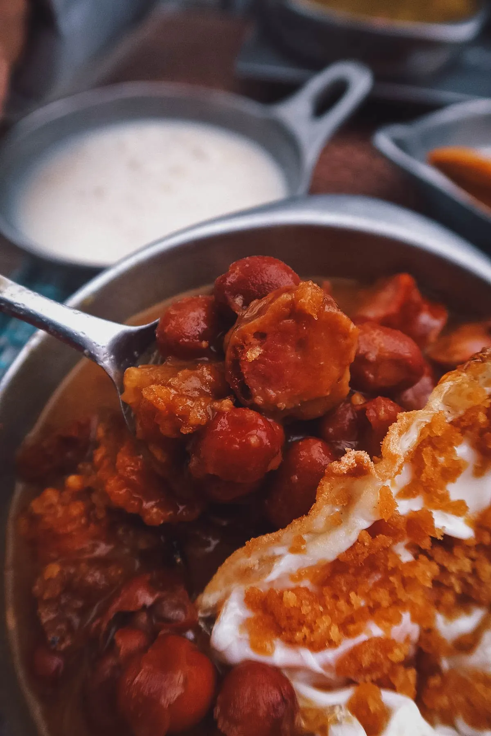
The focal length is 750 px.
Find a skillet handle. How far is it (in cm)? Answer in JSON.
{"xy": [330, 118], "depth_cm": 24.6}
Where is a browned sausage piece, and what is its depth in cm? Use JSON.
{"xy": [291, 353], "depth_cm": 15.1}
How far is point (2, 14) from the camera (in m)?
0.267
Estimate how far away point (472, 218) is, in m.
0.226
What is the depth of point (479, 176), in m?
0.247
